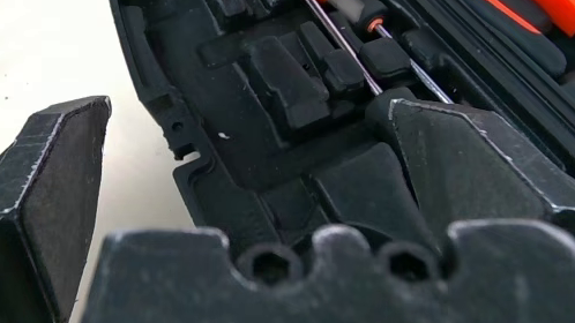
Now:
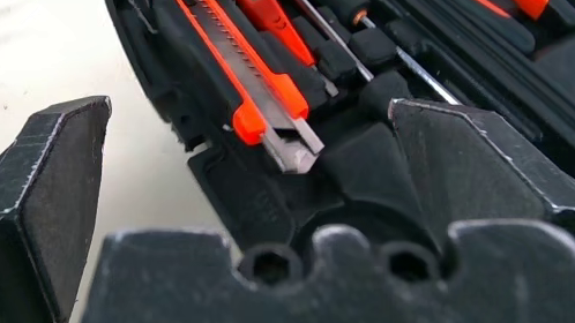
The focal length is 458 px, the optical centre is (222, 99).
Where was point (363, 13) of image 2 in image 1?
[378, 21]
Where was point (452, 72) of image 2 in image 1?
[469, 90]
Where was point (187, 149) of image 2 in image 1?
[176, 157]
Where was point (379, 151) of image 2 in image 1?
[379, 173]
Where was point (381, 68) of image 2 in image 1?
[392, 83]
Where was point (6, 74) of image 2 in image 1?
[9, 66]
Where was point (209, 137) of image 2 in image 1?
[198, 147]
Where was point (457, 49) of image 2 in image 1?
[477, 65]
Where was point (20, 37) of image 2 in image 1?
[26, 28]
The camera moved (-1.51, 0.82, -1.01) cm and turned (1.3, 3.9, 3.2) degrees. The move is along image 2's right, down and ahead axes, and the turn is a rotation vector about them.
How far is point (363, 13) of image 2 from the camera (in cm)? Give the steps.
Match in image 1: (378, 21)
Lens distortion: small
Without the rotation = (378, 21) rotated by (-1.3, -3.9, -3.2) degrees = (339, 26)
Parallax in x = 339 - 363 = -24 px
Pixels from centre = 339 - 222 = 117 px
Depth = (focal length * move right - pixels from centre * move ahead) / parallax = (458 * (-1.51) - 117 * (-1.01)) / (-24) = (-691.58 - (-118.17)) / (-24) = -573.41 / (-24) = 23.9 cm
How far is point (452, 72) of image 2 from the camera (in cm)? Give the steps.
Match in image 1: (469, 90)
Lens distortion: small
Without the rotation = (469, 90) rotated by (-1.3, -3.9, -3.2) degrees = (429, 88)
Parallax in x = 429 - 452 = -23 px
Pixels from centre = 429 - 222 = 207 px
Depth = (focal length * move right - pixels from centre * move ahead) / parallax = (458 * (-1.51) - 207 * (-1.01)) / (-23) = (-691.58 - (-209.07)) / (-23) = -482.51 / (-23) = 21.0 cm
